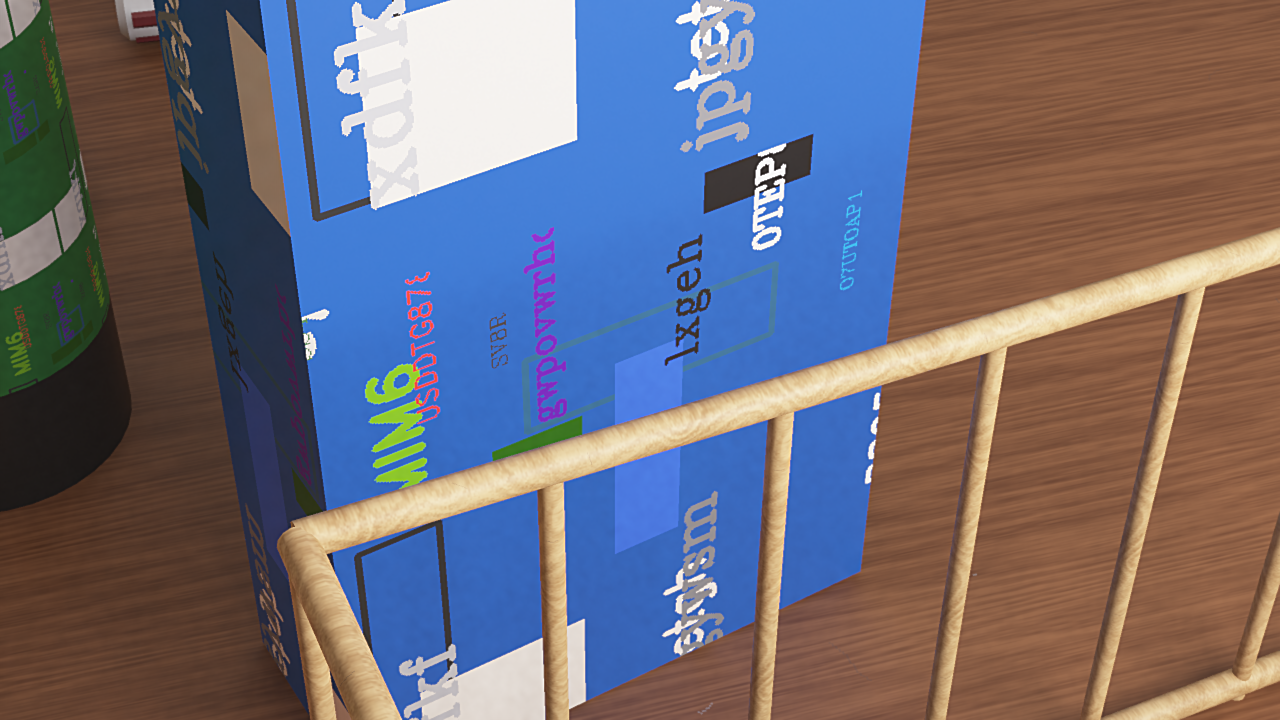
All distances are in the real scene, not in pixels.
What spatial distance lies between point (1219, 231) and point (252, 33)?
15.74 inches

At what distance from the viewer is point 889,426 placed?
1.910 ft

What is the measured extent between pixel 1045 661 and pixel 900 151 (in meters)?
0.15

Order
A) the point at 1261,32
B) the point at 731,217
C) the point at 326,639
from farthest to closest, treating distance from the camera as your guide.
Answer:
the point at 1261,32 > the point at 731,217 > the point at 326,639

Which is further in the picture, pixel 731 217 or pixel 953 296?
pixel 953 296

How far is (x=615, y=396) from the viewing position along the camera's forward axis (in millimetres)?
443

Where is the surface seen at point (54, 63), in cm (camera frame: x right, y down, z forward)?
(-14.6, -7.4, 50.3)

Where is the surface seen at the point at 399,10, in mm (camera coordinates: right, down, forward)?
(-42, -61, 353)

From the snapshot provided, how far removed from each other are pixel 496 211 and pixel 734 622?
0.17 meters

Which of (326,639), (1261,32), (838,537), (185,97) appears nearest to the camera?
(326,639)

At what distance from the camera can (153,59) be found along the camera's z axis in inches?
28.66

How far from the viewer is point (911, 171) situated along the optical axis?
67.8cm

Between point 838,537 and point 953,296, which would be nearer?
point 838,537

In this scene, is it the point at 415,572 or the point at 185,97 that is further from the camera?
the point at 415,572

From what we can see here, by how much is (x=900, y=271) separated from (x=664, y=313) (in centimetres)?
21.6

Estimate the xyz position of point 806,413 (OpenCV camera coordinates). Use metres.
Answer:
(0.040, 0.013, 0.484)

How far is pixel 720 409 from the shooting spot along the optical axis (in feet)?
1.18

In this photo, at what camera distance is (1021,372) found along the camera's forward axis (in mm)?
601

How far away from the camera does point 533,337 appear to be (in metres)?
0.42

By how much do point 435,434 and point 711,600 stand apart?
0.382ft

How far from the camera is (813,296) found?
460 mm

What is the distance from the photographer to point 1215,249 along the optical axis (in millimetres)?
395

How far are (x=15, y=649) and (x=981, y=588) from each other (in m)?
0.25
